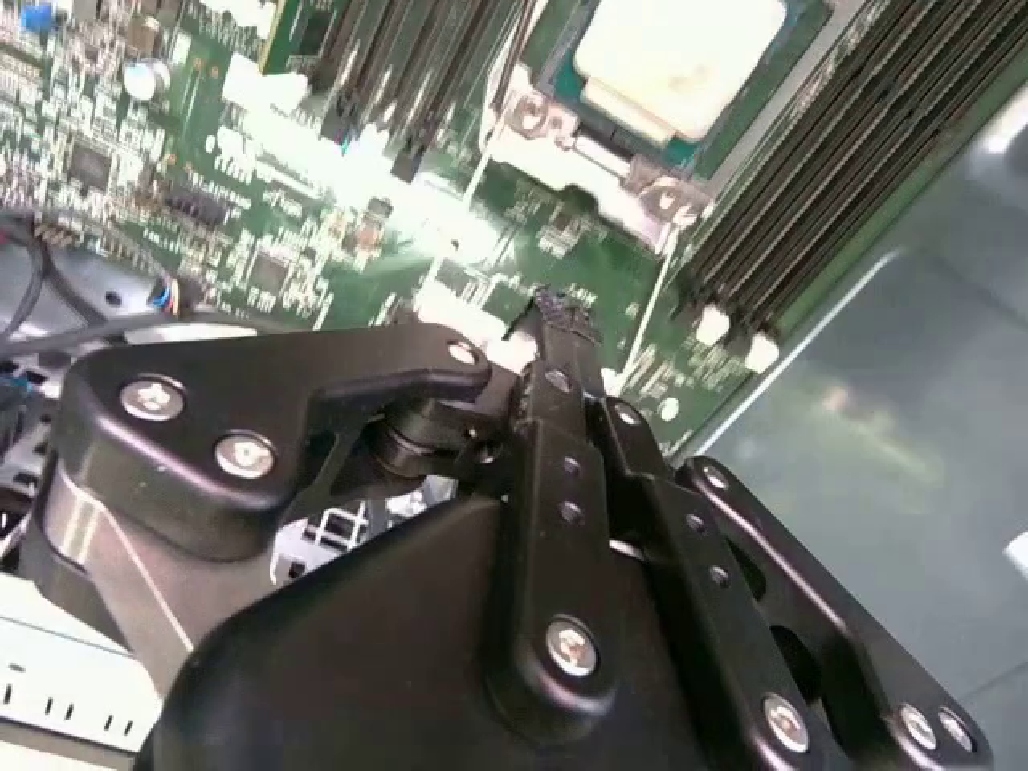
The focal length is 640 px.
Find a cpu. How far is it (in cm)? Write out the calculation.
Pixel: (683, 61)
Endpoints: (577, 73), (750, 73)
Span in the image = 750 - 577 = 173 px
Physical span ≈ 4.5 cm
Distance = focal length × physical span / span in the image = 640 × 4.5 / 173 = 16.6 cm
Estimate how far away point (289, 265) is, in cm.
20.7
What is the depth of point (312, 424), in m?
0.083
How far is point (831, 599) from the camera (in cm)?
9.9
